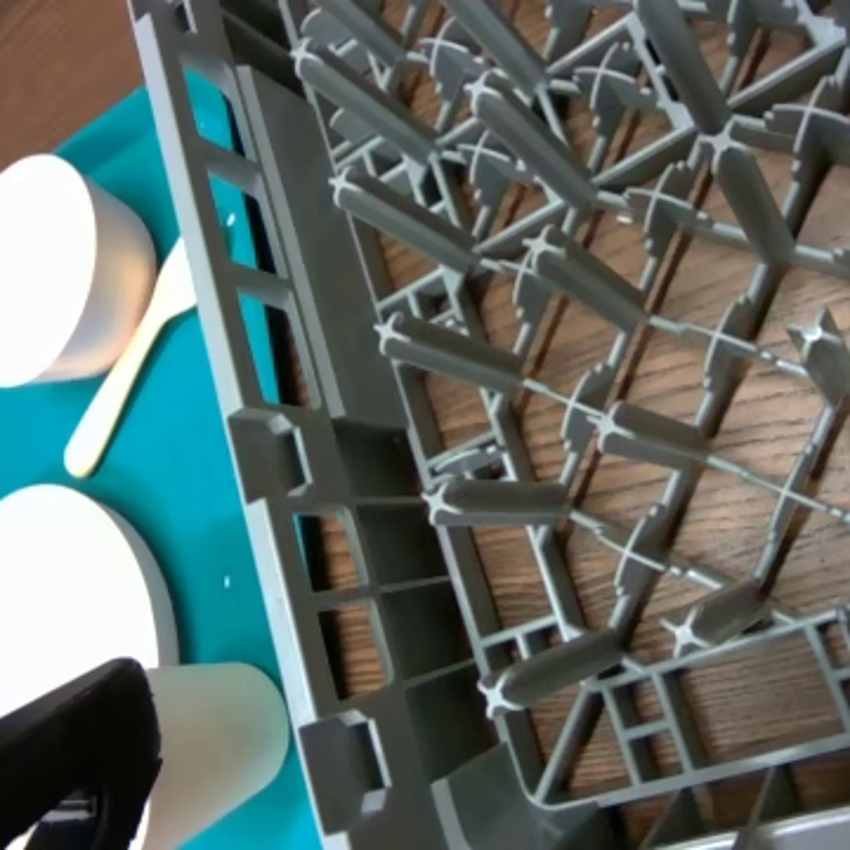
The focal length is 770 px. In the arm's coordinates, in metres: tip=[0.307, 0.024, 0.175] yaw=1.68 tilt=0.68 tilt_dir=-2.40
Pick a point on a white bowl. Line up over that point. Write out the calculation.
White bowl: pixel (55, 267)
Spot straight below the gripper: (685, 612)
Error right in the image ≈ -0.322 m
Error up in the image ≈ 0.136 m
Image right, in the arm's axes = (cos(yaw), sin(yaw)) = (cos(1.68), sin(1.68)) = (-0.109, 0.994)
Image up, in the arm's axes = (-sin(yaw), cos(yaw)) = (-0.994, -0.109)
Move = error right * image right + error up * image up = -0.322 * (-0.109, 0.994) + 0.136 * (-0.994, -0.109) = (-0.100, -0.335) m
Goal = tip + move = (0.307, 0.024) + (-0.100, -0.335) = (0.207, -0.311) m
Length of the move = sqrt((-0.100)^2 + (-0.335)^2) = 0.350 m
Lined up to begin with (within 0.02 m)? 0.350 >= 0.02, so no
